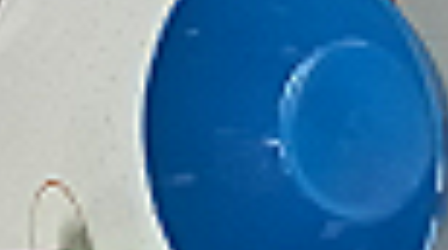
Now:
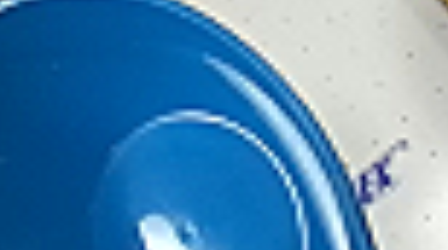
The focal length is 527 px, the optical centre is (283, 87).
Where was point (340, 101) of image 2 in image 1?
out of view
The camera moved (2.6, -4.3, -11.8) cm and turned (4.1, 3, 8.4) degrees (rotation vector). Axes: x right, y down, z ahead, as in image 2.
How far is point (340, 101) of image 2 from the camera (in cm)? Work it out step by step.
In image 1: out of view, so can't triangulate
Depth by eye ≈ 32.5 cm
